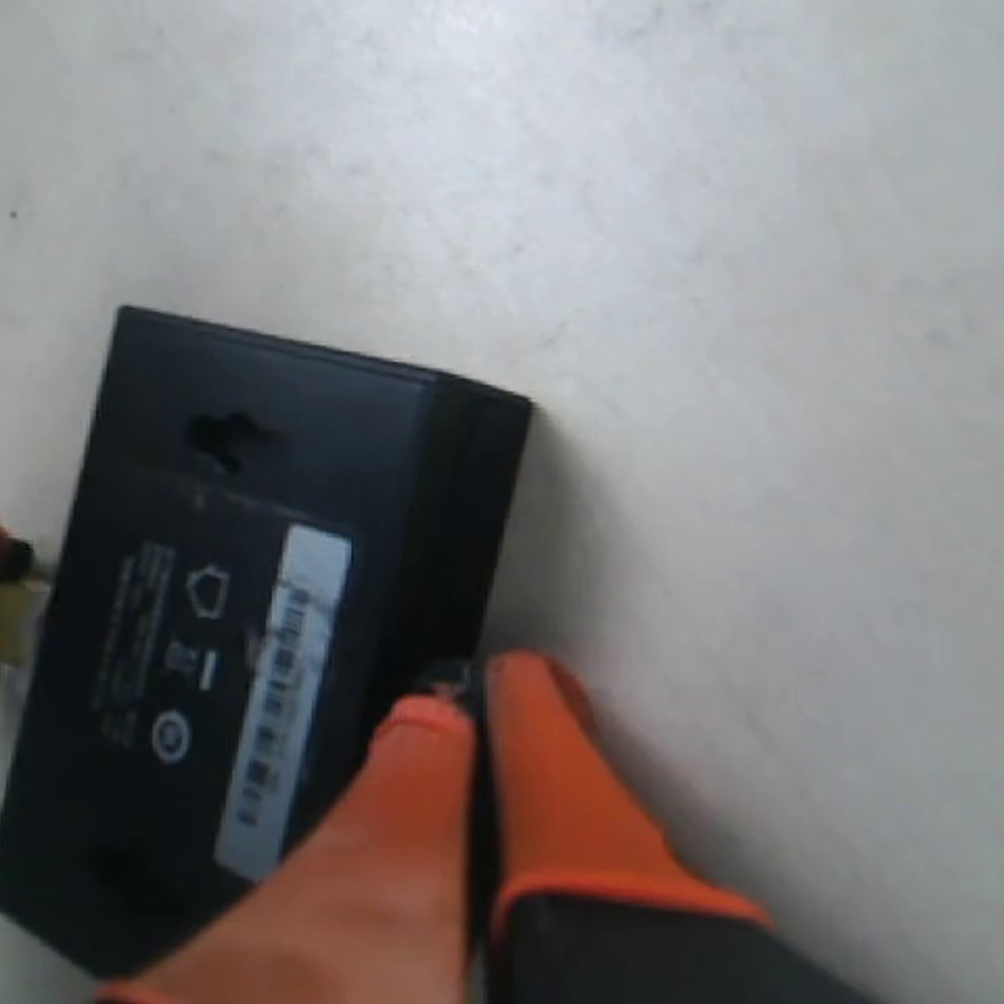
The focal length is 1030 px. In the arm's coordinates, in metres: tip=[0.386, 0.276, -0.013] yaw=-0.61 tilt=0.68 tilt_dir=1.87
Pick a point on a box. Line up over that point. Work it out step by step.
Box: pixel (222, 626)
Spot straight below the gripper: (513, 722)
Error right in the picture ~ -0.023 m
Error up in the picture ~ 0.012 m
Picture right, in the arm's axes = (cos(yaw), sin(yaw)) = (cos(-0.61), sin(-0.61)) = (0.820, -0.573)
Picture up, in the arm's axes = (-sin(yaw), cos(yaw)) = (0.573, 0.820)
Move = error right * picture right + error up * picture up = -0.023 * (0.820, -0.573) + 0.012 * (0.573, 0.820) = (-0.012, 0.023) m
Goal = tip + move = (0.386, 0.276) + (-0.012, 0.023) = (0.374, 0.299) m
Distance to move = sqrt((-0.012)**2 + 0.023**2) = 0.026 m
Lined up to begin with (within 0.02 m)? 0.026 >= 0.02, so no
